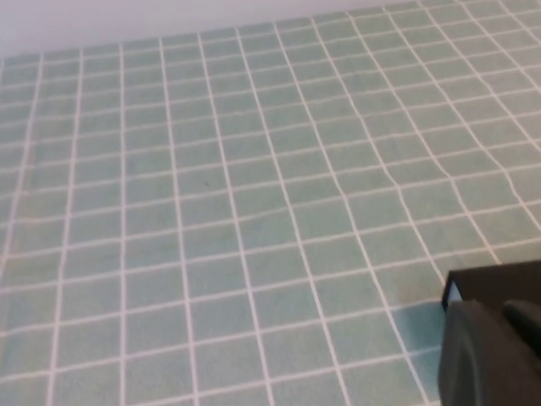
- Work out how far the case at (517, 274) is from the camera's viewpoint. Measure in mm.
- Approximately 394 millimeters.
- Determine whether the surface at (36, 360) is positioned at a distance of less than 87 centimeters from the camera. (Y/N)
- Y
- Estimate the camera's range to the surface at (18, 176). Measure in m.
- About 0.57 meters from the camera.
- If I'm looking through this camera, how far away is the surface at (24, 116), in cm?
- 65 centimeters, roughly.
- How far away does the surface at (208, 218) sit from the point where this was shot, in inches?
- 20 inches from the camera.
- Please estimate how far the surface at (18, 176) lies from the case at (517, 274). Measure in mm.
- approx 453 millimeters
